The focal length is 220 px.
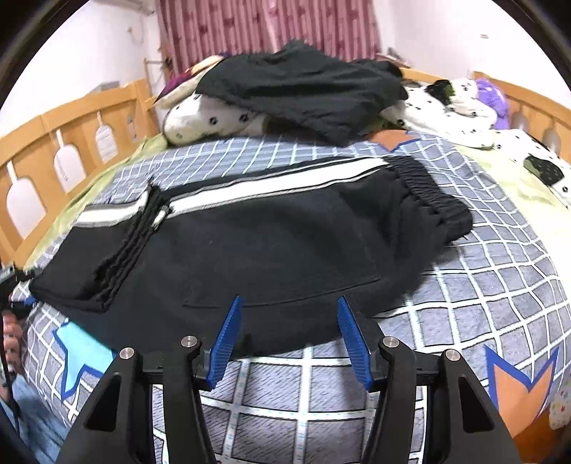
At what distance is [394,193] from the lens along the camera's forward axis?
0.21 m

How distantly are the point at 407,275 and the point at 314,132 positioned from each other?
38.2 centimetres

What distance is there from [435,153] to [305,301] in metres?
0.46

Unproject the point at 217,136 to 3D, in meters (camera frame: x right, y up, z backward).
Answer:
(-0.228, 0.335, -0.610)

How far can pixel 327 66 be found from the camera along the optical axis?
41.3 cm

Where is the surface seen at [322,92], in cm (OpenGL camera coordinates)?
(7.6, 35.1, -42.1)

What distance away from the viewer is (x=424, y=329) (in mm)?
136

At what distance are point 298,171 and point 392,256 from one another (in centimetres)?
18.0

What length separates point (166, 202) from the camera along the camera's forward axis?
0.28 metres

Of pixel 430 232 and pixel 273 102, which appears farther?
pixel 273 102

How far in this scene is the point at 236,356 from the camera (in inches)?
5.48

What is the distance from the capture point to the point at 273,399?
11.5cm

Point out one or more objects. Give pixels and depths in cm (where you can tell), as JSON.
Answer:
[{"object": "pants", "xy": [250, 257], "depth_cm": 19.7}, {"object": "bed", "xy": [500, 286]}]

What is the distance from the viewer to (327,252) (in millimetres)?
191

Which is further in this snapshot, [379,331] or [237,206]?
[237,206]

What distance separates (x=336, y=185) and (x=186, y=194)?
0.735 feet

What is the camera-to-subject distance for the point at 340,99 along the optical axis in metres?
0.41

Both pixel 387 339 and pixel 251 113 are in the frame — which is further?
pixel 251 113
